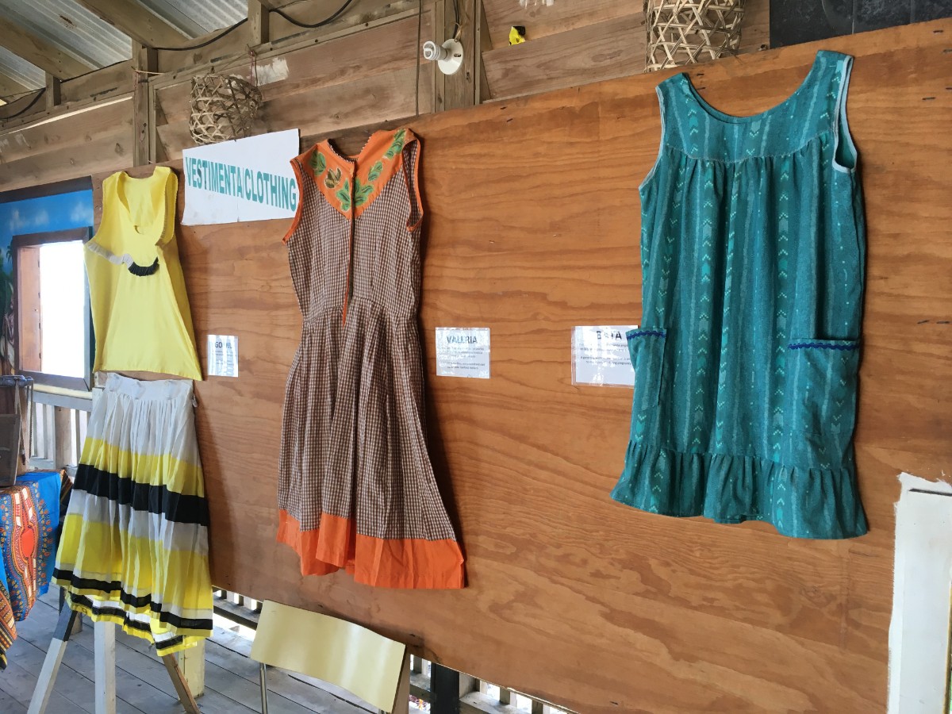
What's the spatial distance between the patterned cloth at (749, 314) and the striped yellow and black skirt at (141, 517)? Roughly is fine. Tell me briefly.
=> 170 centimeters
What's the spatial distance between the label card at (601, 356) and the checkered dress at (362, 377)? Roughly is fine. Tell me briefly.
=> 56 centimeters
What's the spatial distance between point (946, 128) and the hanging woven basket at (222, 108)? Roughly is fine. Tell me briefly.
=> 183 centimeters
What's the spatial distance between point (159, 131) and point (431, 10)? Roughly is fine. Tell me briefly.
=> 147 centimeters
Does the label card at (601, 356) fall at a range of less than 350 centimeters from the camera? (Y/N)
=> Y.
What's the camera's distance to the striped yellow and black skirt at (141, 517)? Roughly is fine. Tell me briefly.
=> Depth: 220 centimeters.
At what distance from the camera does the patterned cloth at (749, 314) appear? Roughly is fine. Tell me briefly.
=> Maybe 139 centimeters.
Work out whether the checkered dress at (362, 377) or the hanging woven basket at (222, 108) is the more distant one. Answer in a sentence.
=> The hanging woven basket is further.
